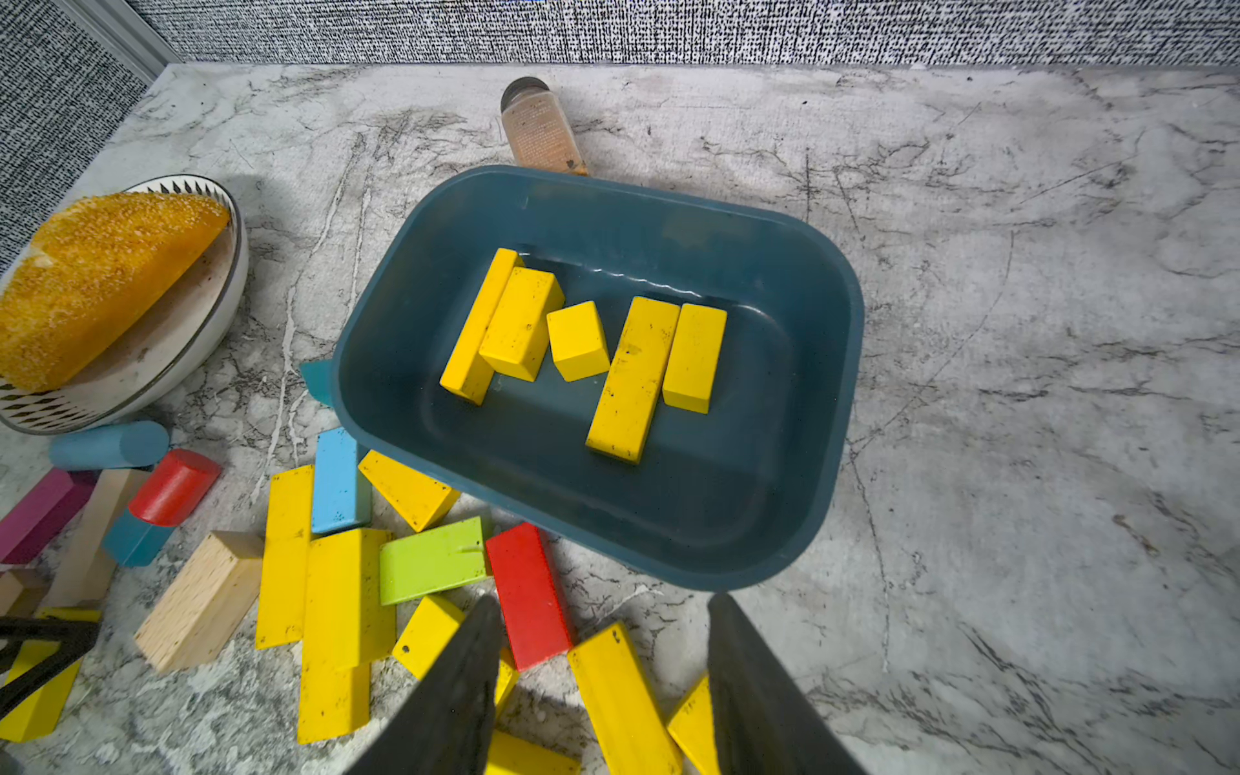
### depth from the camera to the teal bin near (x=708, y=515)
The depth of the teal bin near (x=708, y=515) is 22.8 cm.

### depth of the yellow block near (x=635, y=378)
The depth of the yellow block near (x=635, y=378) is 24.5 cm.

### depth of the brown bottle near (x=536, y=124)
The depth of the brown bottle near (x=536, y=124) is 29.7 cm.

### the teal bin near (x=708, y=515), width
The breadth of the teal bin near (x=708, y=515) is about 16.4 cm.

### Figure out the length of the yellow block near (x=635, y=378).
The longest visible dimension of the yellow block near (x=635, y=378) is 9.0 cm.

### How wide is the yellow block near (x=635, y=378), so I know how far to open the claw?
Edge to edge, the yellow block near (x=635, y=378) spans 2.9 cm.

